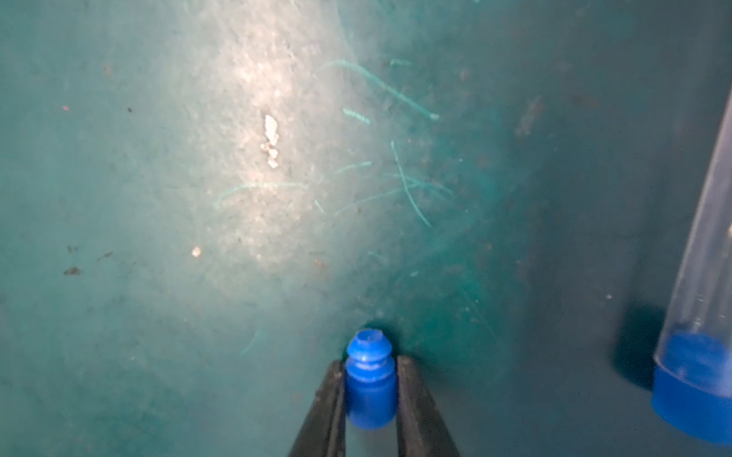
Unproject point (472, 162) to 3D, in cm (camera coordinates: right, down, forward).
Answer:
(3.0, -1.7, 8.4)

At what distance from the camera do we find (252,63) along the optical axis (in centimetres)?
8.4

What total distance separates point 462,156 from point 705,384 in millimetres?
80

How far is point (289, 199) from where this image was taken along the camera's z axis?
0.300ft

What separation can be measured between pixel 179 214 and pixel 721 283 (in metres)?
0.16

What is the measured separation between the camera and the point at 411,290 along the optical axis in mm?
93

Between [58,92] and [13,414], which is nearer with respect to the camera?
[58,92]

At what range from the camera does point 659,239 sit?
0.08 metres

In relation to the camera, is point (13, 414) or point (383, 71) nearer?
point (383, 71)

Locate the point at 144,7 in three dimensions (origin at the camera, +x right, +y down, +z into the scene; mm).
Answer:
(-64, -60, 84)

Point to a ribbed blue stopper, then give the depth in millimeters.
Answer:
(370,393), 89 millimeters

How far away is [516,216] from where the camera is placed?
8.6cm

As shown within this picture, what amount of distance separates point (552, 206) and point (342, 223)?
59 mm

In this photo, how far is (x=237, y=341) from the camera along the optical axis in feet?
0.34

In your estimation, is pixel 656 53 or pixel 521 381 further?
pixel 521 381

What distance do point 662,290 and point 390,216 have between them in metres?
0.08

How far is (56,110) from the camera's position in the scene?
0.304 feet

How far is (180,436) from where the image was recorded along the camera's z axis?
0.367ft
